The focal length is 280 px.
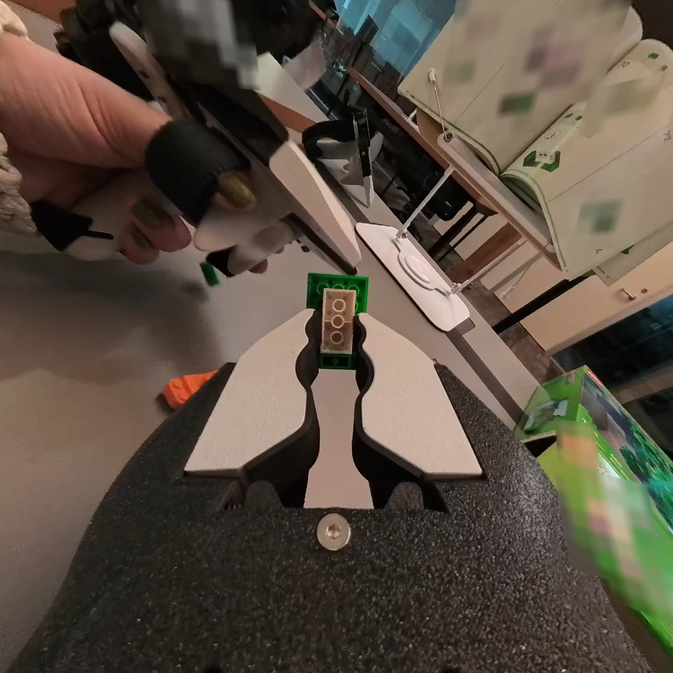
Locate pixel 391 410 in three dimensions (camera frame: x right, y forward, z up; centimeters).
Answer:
(1.5, 7.8, -2.0)

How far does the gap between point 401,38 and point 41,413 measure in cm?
535.3

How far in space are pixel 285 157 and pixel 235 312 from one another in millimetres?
133

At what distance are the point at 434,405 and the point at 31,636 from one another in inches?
5.91

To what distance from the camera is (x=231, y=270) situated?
17.4 cm

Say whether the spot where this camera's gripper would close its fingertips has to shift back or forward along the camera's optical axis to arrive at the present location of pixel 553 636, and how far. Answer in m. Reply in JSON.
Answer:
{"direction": "back", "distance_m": 0.104}

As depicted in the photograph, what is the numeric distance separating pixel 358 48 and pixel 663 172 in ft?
12.40

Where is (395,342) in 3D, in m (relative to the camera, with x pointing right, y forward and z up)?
(0.022, 0.105, -0.002)

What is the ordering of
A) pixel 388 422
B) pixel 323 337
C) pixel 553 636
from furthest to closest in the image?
1. pixel 323 337
2. pixel 388 422
3. pixel 553 636

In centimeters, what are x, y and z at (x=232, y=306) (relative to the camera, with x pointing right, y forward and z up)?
(-8.2, 22.2, 2.4)

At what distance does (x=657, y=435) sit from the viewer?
6.678ft

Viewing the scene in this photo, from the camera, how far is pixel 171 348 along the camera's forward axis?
0.576ft

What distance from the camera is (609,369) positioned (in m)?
2.97

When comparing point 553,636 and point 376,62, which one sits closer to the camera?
point 553,636

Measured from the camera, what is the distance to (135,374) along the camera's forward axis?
15.6 cm

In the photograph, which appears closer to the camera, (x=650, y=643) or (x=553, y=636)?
(x=553, y=636)

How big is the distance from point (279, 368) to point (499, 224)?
391.0cm

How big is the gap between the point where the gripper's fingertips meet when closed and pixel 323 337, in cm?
1.4

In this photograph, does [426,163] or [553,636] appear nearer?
[553,636]

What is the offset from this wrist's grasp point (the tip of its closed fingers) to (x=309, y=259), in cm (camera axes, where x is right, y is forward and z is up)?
(-3.1, 18.0, 7.8)

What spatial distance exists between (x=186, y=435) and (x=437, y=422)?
0.06 metres

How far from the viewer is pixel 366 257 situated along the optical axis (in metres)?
0.42

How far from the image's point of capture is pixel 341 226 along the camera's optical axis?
0.12m

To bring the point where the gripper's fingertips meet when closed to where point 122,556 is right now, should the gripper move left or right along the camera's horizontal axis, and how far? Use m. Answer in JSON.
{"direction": "left", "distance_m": 0.037}

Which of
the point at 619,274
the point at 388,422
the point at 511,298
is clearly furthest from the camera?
the point at 511,298

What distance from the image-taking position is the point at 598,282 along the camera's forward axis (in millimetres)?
2886

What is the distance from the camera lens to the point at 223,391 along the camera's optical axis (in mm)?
83
